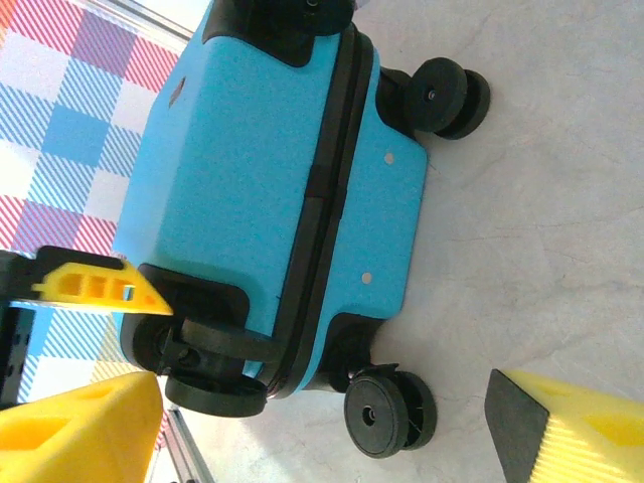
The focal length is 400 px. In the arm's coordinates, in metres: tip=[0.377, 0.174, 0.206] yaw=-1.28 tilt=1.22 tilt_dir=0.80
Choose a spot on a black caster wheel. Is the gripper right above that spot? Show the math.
Black caster wheel: pixel (239, 397)
Where the gripper would land: (638, 424)
Offset right in the image ≈ -0.127 m
Offset up in the image ≈ 0.015 m
Image right, in the arm's axes = (cos(yaw), sin(yaw)) = (cos(-1.28), sin(-1.28)) = (0.287, -0.958)
Image up, in the arm's axes = (-sin(yaw), cos(yaw)) = (0.958, 0.287)
Move = offset right × image right + offset up × image up = -0.127 × (0.287, -0.958) + 0.015 × (0.958, 0.287) = (-0.022, 0.126) m
New position = tip + move = (0.377, 0.174) + (-0.022, 0.126) = (0.355, 0.300) m
Distance to move = √((-0.022)² + 0.126²) = 0.128 m
Lined up (within 0.02 m)? 0.128 ≥ 0.02, so no
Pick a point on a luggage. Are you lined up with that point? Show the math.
Luggage: pixel (269, 218)
Where the gripper would land: (638, 424)
Offset right in the image ≈ -0.125 m
Offset up in the image ≈ 0.131 m
Image right, in the arm's axes = (cos(yaw), sin(yaw)) = (cos(-1.28), sin(-1.28)) = (0.287, -0.958)
Image up, in the arm's axes = (-sin(yaw), cos(yaw)) = (0.958, 0.287)
Move = offset right × image right + offset up × image up = -0.125 × (0.287, -0.958) + 0.131 × (0.958, 0.287) = (0.090, 0.157) m
New position = tip + move = (0.377, 0.174) + (0.090, 0.157) = (0.467, 0.331) m
Distance to move = √(0.090² + 0.157²) = 0.181 m
Lined up (within 0.02 m)? 0.181 ≥ 0.02, so no
